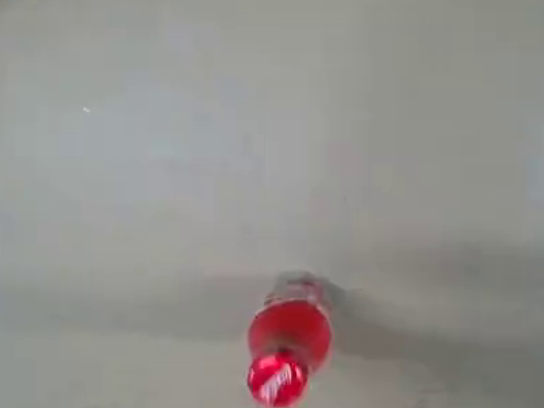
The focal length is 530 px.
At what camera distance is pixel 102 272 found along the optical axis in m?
0.449

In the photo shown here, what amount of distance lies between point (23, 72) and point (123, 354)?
0.820 feet

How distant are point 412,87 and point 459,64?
0.128ft

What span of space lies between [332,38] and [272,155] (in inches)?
4.02

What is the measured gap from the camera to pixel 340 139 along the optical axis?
0.425 m

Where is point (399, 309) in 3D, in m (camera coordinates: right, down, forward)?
(0.104, 0.086, 0.422)

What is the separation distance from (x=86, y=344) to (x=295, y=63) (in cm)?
29.5

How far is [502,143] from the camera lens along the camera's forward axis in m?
0.411

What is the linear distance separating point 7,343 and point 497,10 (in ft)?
1.606

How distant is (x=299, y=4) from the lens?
426 mm

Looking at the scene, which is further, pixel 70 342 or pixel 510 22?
pixel 70 342

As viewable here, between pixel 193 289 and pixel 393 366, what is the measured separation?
17.8cm

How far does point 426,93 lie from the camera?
16.40 inches

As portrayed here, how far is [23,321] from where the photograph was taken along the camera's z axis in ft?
1.503

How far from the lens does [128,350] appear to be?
448 millimetres

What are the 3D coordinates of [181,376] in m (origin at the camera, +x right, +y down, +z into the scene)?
(-0.077, 0.148, 0.443)

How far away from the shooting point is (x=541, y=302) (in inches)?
16.12

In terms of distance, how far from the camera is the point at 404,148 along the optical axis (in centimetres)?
41.9

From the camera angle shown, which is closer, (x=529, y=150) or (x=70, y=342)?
(x=529, y=150)

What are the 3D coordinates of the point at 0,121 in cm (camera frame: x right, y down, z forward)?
(-22.7, -6.8, 45.5)
